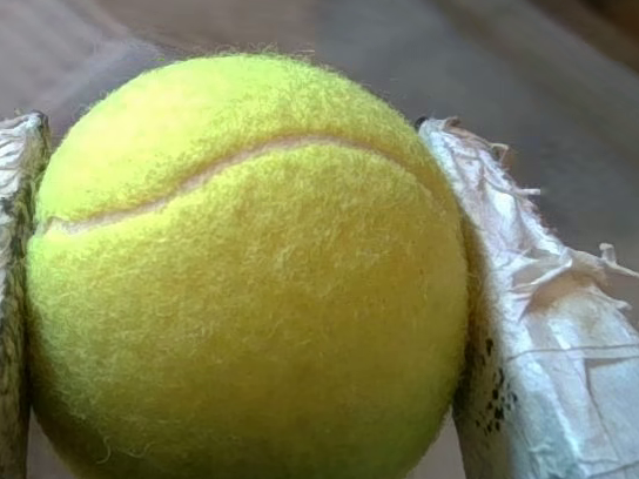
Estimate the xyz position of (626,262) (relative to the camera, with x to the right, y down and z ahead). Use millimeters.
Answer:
(299, 21, 838)

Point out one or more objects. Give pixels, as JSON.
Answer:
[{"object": "tennis ball", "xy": [246, 295]}]

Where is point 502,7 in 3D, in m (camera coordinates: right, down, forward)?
(0.211, -0.277, 0.943)

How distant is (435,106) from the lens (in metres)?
0.871

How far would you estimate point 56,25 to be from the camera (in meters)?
0.845

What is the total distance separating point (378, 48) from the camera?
0.895 meters

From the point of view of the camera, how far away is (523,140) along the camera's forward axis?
2.867ft

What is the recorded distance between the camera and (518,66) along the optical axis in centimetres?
91.3

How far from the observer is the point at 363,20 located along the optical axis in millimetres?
908

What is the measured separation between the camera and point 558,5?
95.6 cm

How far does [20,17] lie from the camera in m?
0.841
